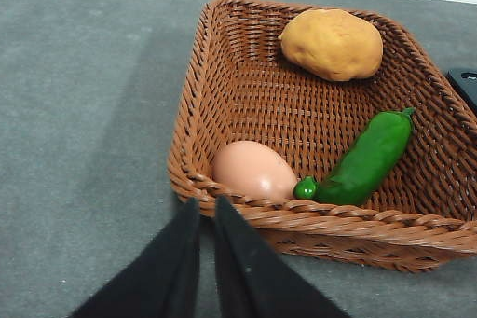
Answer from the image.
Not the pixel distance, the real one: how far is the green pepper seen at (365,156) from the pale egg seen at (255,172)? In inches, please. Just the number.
3.3
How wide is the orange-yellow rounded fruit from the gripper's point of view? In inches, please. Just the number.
2.6
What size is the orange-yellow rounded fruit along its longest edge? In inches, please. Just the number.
3.6
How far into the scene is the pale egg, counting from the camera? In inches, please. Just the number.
9.5
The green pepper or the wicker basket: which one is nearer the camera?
green pepper
